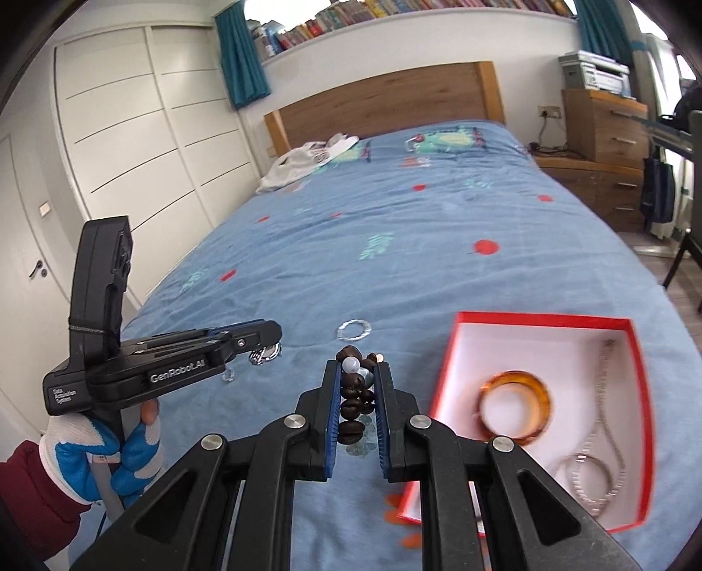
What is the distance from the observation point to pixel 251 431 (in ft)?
0.85

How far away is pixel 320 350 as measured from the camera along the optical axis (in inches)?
12.83

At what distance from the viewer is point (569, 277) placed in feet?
0.95

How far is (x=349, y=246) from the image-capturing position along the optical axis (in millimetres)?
526

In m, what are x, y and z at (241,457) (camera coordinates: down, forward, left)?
(0.044, 0.062, 0.033)

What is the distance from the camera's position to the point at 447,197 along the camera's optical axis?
61.5 centimetres

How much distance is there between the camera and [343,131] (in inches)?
59.40

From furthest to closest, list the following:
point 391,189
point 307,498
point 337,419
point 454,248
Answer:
point 391,189 > point 454,248 > point 307,498 > point 337,419

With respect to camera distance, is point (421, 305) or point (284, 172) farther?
point (284, 172)

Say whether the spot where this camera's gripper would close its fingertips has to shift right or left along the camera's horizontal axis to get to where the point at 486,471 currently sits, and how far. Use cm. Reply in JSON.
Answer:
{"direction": "right", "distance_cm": 3.5}

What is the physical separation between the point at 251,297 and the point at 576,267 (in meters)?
0.55

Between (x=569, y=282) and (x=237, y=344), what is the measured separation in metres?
0.39

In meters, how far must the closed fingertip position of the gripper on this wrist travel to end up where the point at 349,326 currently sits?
0.22

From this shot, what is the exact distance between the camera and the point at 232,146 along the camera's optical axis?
5.256ft

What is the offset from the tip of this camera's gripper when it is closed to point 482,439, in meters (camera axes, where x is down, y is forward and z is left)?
(0.082, 0.062, -0.106)

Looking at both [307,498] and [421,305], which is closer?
[307,498]

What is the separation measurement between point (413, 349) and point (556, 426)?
17.5cm

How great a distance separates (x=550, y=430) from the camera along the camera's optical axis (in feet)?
0.56

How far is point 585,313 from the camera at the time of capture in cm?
23.9

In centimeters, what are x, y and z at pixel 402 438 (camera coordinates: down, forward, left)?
(3.9, 6.9, -1.3)

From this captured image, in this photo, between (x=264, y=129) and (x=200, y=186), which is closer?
(x=200, y=186)

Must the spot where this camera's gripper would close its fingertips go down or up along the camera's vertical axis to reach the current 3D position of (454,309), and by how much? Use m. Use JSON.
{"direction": "up", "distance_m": 0.025}

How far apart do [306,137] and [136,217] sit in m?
1.20

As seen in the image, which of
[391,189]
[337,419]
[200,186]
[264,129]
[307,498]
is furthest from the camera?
[264,129]

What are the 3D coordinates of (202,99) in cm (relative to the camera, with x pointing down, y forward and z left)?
(-137.3, 124.5, 106.4)

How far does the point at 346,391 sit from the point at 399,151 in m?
1.27

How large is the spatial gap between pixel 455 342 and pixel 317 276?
0.932 feet
